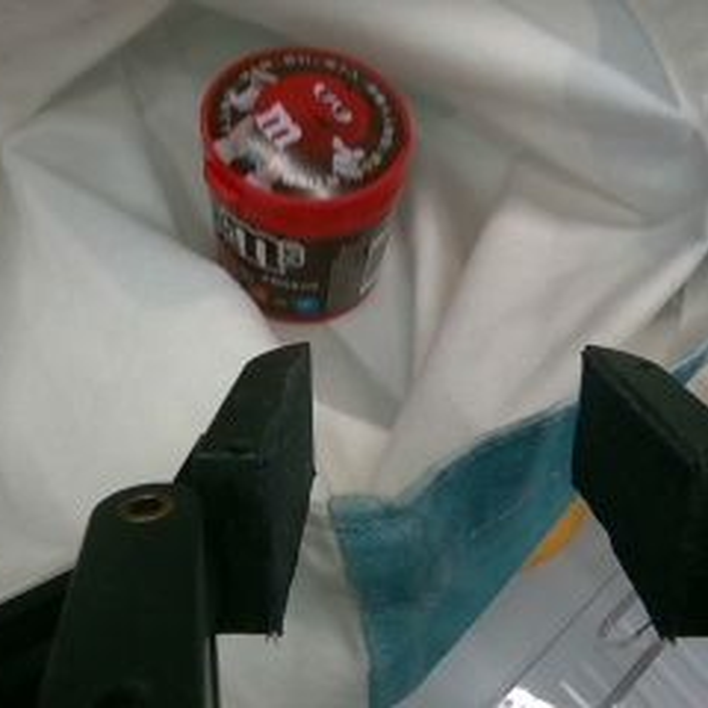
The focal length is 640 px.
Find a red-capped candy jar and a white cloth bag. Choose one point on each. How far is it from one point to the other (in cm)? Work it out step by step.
Red-capped candy jar: pixel (302, 113), depth ≈ 18.9 cm
White cloth bag: pixel (16, 331), depth ≈ 20.1 cm
Gap across the image ≈ 11.2 cm
Depth gap = 20.1 - 18.9 = 1.2 cm
Total distance = sqrt(gap across the image^2 + depth gap^2) = sqrt(11.2^2 + 1.2^2) = 11.3 cm
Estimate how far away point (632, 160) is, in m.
0.203
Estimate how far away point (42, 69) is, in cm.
22.7
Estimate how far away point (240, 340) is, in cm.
18.2
